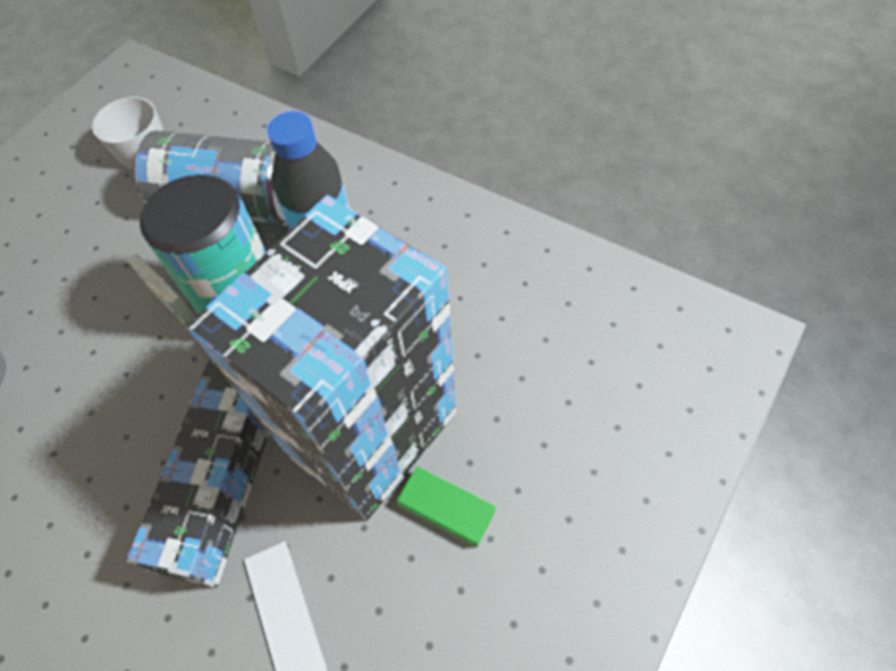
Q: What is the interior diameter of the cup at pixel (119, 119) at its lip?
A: 5.5 cm
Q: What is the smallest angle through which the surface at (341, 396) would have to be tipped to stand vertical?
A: 1 deg
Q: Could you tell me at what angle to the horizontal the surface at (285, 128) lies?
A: 0 deg
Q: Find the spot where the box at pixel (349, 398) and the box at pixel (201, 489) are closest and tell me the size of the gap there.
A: 1.7 cm
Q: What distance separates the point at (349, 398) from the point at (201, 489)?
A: 16.2 cm
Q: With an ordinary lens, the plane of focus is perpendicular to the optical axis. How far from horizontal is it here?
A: 30 deg
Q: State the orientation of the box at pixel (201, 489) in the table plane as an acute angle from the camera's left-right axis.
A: 79 deg
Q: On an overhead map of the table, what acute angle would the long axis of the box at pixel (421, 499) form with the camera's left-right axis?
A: 28 deg
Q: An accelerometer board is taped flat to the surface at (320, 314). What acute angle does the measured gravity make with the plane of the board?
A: 90 deg
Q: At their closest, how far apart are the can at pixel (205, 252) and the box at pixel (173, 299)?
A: 0.5 cm
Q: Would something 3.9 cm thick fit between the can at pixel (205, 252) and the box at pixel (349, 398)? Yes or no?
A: yes
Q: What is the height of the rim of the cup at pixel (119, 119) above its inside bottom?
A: 3.6 cm
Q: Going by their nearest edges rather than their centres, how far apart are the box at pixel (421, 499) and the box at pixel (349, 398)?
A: 0.5 cm
